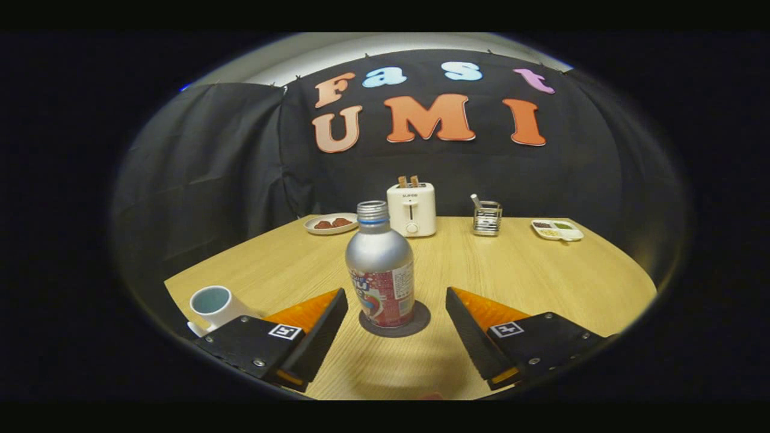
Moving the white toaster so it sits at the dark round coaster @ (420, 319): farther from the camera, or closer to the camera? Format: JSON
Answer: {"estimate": "closer"}
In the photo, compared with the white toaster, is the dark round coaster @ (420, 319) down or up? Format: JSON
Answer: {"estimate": "down"}
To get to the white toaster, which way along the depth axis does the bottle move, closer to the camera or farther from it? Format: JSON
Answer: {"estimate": "farther"}
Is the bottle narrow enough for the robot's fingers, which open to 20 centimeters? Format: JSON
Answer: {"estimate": true}
